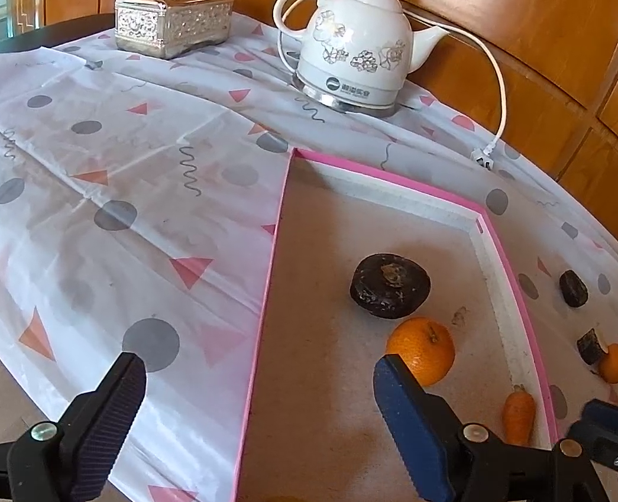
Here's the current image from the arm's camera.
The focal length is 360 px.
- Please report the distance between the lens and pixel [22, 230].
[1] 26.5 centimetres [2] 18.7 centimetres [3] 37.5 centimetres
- [2] 18.7 centimetres
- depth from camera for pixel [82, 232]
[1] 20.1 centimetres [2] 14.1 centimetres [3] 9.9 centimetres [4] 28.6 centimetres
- [1] 20.1 centimetres
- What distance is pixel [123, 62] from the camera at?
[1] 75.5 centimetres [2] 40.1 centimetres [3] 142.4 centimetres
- [2] 40.1 centimetres
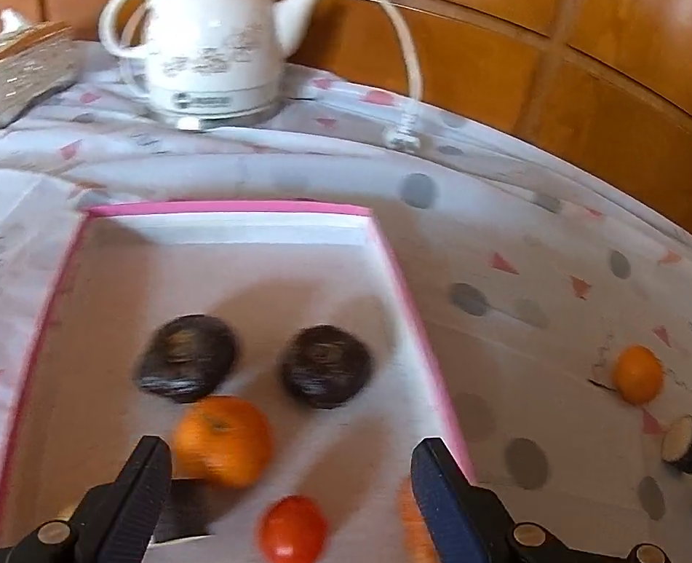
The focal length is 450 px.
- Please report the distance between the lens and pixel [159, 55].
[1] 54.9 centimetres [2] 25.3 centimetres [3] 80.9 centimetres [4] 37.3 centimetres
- [4] 37.3 centimetres
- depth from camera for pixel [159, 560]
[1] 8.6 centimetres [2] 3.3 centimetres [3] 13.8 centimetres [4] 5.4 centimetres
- [3] 13.8 centimetres
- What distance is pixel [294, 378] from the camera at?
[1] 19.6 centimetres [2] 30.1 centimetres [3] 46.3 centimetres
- [1] 19.6 centimetres
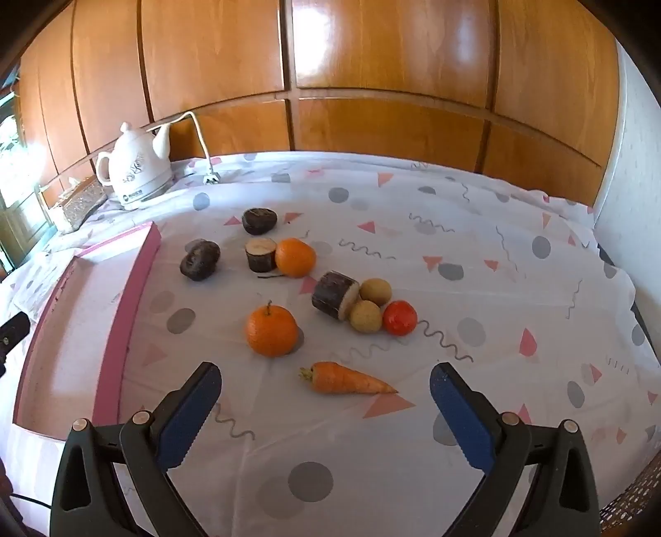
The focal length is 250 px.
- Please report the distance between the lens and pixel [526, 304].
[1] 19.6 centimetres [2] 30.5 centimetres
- [1] 19.6 centimetres
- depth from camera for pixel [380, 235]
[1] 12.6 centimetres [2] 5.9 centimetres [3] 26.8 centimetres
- [3] 26.8 centimetres
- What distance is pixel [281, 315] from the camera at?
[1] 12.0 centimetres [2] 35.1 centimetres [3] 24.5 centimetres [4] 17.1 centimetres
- [4] 17.1 centimetres
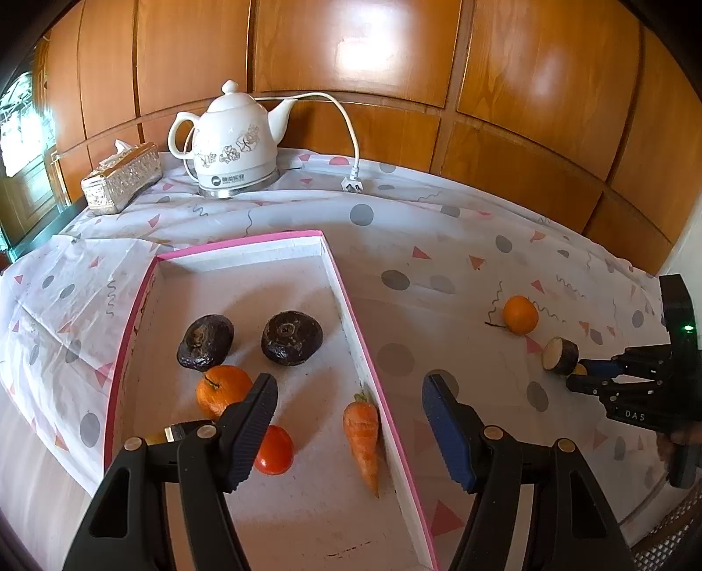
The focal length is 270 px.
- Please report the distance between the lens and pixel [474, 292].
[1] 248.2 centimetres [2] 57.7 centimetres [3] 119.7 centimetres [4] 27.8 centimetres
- [4] 27.8 centimetres
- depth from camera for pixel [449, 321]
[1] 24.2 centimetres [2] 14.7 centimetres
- [1] 24.2 centimetres
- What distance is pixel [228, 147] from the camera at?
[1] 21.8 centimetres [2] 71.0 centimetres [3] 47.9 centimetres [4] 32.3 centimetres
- [4] 32.3 centimetres
